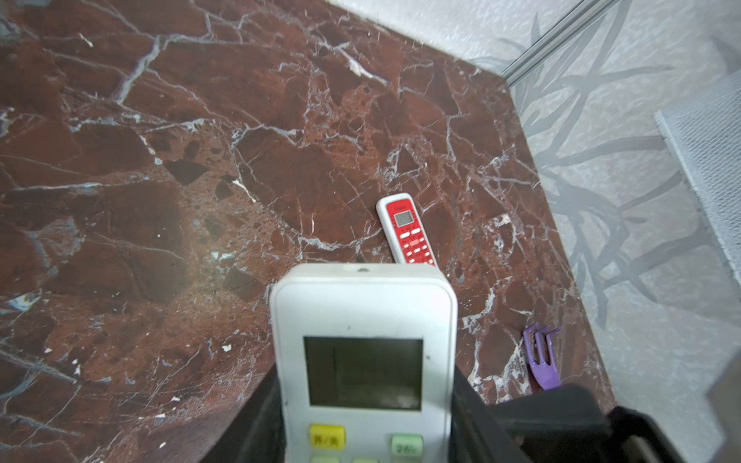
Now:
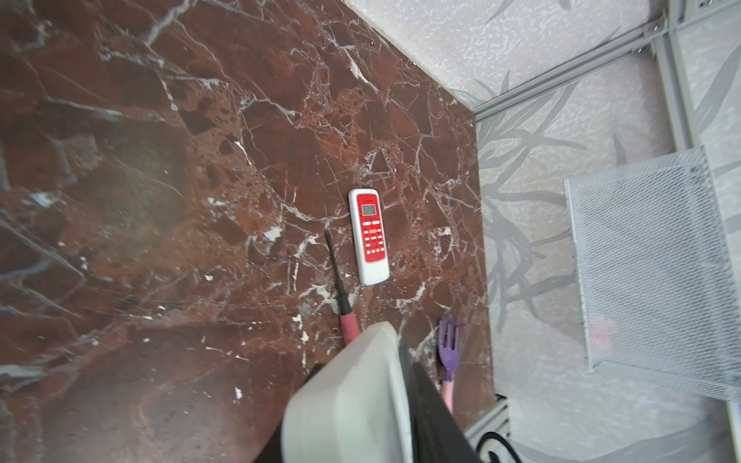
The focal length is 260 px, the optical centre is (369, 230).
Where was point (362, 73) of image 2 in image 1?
[364, 68]
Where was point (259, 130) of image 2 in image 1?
[258, 161]
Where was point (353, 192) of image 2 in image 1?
[381, 203]
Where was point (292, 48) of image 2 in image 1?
[280, 63]
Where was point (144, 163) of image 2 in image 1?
[133, 232]
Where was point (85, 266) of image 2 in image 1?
[78, 371]
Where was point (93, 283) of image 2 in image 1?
[90, 389]
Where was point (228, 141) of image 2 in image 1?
[225, 183]
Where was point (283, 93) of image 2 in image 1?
[278, 114]
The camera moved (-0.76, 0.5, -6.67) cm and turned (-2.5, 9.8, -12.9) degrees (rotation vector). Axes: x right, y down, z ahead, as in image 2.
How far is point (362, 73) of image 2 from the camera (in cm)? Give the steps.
Same point in image 1: (364, 68)
Lens distortion: small, but non-square pixels can throw off triangulation
Depth by eye ≈ 44.0 cm
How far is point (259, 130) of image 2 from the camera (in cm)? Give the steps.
Same point in image 1: (258, 161)
Lens distortion: small
Corrected for the turn = (258, 161) rotated by (2.5, -9.8, 12.9) degrees = (221, 111)
Parallax in x = 221 - 259 = -38 px
Pixels from centre = 221 - 369 = -148 px
Depth = (focal length · move right - pixels from centre · move ahead) / parallax = (260 · (-0.76) - (-148) · (-6.67)) / (-38) = (-197.6 - 987.16) / (-38) = -1184.76 / (-38) = 31.2 cm
